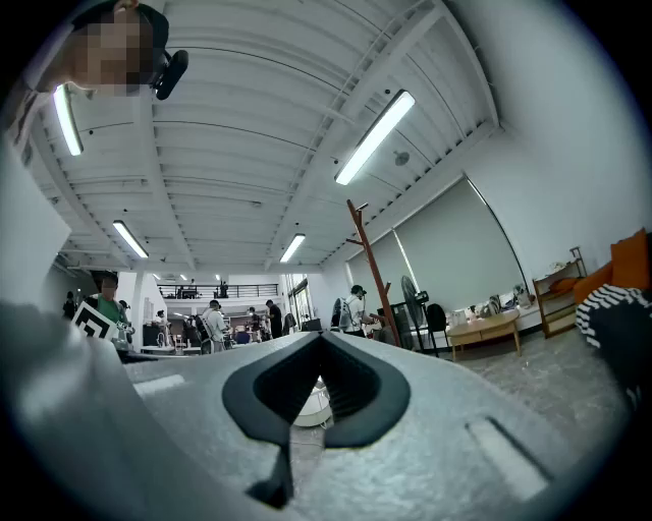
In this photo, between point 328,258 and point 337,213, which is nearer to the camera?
point 337,213

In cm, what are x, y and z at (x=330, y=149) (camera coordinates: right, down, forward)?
(7.2, -119.7, 147.2)

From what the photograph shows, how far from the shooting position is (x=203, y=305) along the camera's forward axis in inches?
184.39

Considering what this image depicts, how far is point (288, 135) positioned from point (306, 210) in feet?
4.287

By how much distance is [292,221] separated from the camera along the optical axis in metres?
2.627

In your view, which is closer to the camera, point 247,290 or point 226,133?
point 226,133

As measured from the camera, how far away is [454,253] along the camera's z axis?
2118mm

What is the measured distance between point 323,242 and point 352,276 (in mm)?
1282

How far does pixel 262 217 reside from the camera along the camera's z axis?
8.246 feet

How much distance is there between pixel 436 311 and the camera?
86.78 inches

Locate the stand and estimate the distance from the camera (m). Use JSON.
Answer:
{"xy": [374, 270], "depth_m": 0.717}

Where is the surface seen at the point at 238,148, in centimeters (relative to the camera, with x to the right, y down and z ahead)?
(-93.6, -121.9, 135.2)

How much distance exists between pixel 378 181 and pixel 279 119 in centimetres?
172.0

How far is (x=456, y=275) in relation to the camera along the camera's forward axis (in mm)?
2087

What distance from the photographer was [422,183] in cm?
232.5

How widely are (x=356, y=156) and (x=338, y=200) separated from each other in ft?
3.803

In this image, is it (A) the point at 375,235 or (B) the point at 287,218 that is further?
(A) the point at 375,235

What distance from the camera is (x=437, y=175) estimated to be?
207.6cm
